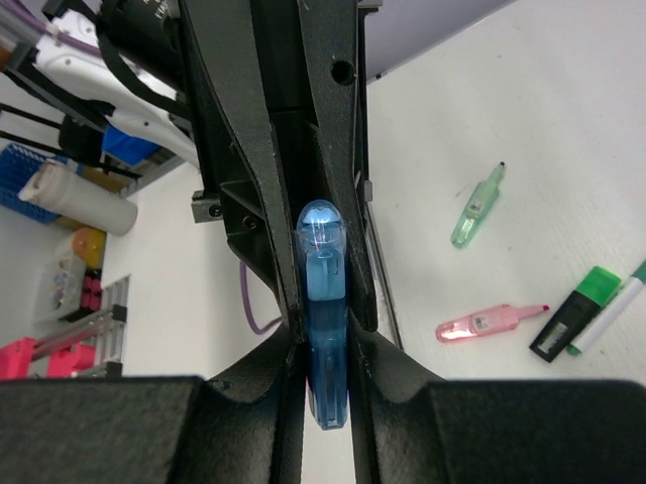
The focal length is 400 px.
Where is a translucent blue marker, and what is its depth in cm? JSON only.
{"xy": [321, 226], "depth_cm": 10.1}
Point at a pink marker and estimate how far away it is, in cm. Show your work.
Location: (501, 318)
Edge pixels: (436, 333), (549, 307)
Size in the image = sqrt((549 - 436)^2 + (333 - 307)^2) = 116 px
Physical size: about 11.7 cm
Distance = focal length * physical size / size in the image = 400 * 11.7 / 116 = 40.3 cm
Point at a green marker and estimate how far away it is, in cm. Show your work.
Location: (486, 194)
Edge pixels: (454, 244), (504, 164)
Size in the image = sqrt((504 - 454)^2 + (244 - 164)^2) = 94 px
Physical size: about 11.6 cm
Distance = focal length * physical size / size in the image = 400 * 11.6 / 94 = 49.4 cm
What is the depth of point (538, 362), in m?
0.391
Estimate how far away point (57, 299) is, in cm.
212.7
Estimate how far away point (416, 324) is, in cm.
46.8
